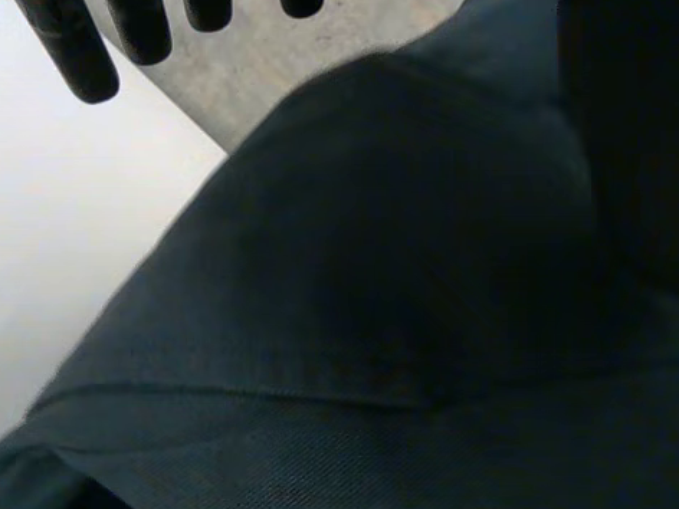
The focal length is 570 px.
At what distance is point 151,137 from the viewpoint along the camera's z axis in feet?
1.687

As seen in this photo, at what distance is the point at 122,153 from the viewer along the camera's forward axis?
47.1cm

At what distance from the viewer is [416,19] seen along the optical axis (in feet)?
1.915

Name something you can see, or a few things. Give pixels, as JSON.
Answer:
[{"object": "stitched hem", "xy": [286, 399]}, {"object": "dark teal garment", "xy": [402, 309]}]

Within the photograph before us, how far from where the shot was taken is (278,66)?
59.2 cm

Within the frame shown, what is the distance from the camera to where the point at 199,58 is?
580 millimetres

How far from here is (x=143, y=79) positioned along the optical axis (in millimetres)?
564
